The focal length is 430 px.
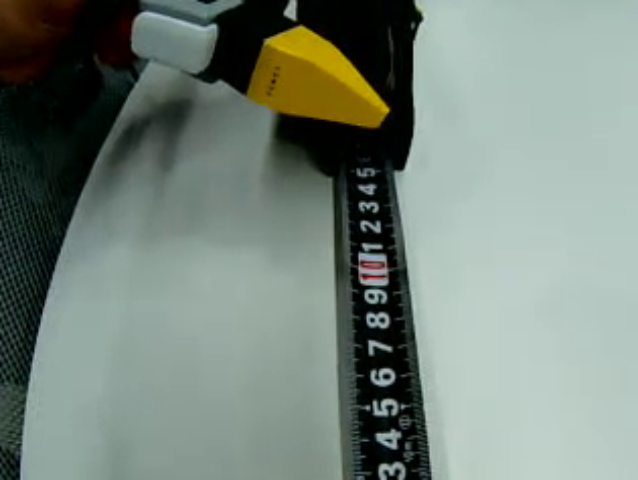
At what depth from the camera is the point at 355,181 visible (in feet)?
0.570

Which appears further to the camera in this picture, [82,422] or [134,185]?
[134,185]

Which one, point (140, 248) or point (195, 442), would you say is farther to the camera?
point (140, 248)

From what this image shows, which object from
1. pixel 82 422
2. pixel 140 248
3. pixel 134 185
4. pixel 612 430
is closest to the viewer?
pixel 612 430

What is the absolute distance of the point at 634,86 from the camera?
21.5 cm

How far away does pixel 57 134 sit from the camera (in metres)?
0.249

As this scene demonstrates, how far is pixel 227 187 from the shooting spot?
0.681ft

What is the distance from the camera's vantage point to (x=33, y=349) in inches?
7.12

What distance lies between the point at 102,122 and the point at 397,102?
21.7 cm

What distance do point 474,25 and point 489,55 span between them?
0.044 m

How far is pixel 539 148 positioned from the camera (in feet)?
0.623

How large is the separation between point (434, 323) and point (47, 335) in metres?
0.182

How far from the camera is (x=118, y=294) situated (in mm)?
184

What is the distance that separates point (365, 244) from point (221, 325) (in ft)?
0.213

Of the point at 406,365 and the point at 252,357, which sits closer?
the point at 406,365

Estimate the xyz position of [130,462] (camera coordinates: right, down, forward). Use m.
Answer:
(-0.077, 0.080, 0.139)

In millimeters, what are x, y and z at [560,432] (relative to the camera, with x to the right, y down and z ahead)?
(81, 63, 118)

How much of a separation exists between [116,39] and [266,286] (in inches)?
5.74

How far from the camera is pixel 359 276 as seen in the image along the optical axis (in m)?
0.140

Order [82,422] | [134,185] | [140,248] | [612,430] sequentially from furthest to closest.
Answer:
1. [134,185]
2. [140,248]
3. [82,422]
4. [612,430]

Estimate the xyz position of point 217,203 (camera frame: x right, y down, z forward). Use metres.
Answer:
(-0.049, -0.019, 0.203)

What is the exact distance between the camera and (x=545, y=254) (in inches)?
6.18

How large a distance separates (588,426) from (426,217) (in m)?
0.105
